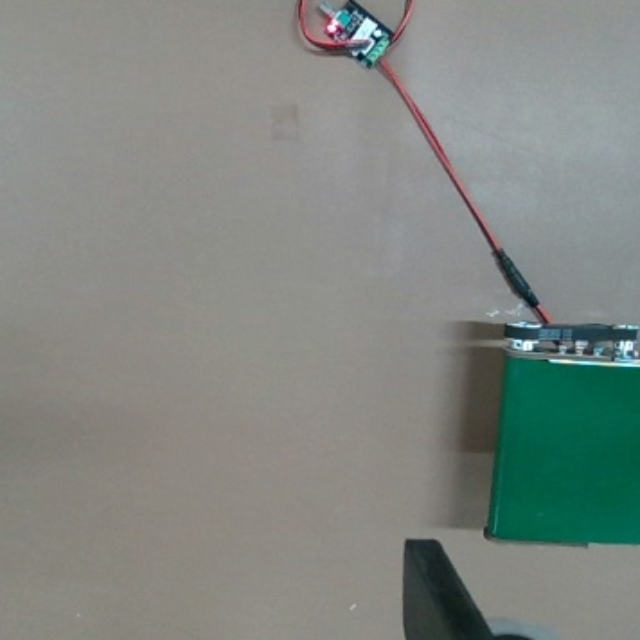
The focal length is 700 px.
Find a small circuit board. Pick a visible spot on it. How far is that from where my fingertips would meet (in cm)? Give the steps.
Where the fingertips would meet: pixel (203, 558), depth ≈ 16.4 cm
Small circuit board: pixel (351, 26), depth ≈ 57.1 cm
Forward = object depth − fingertip depth = 57.1 − 16.4 = 40.7 cm
Right of the fingertips ≈ 9.6 cm
Down from the fingertips ≈ -28.4 cm
Total distance = √(forward² + right² + down²) = √(40.7² + 9.6² + (-28.4)²) = 50.5 cm
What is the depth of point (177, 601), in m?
0.628
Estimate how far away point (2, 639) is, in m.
0.626
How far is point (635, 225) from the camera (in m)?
0.604
